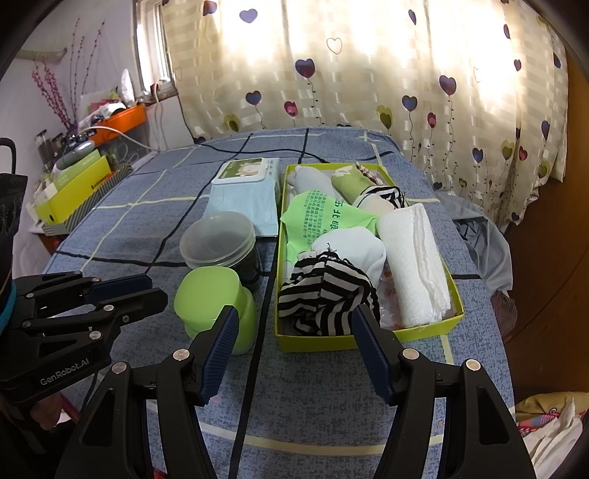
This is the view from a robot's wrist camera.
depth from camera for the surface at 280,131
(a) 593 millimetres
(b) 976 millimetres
(a)
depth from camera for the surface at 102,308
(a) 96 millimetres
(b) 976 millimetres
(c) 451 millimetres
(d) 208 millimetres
(a)
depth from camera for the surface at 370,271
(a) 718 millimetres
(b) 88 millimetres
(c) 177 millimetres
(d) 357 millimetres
(c)
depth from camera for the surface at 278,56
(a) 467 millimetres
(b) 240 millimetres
(a)
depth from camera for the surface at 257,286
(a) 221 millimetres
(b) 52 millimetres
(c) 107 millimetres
(a)
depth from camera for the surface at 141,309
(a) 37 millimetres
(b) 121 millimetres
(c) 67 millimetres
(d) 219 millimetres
(b)
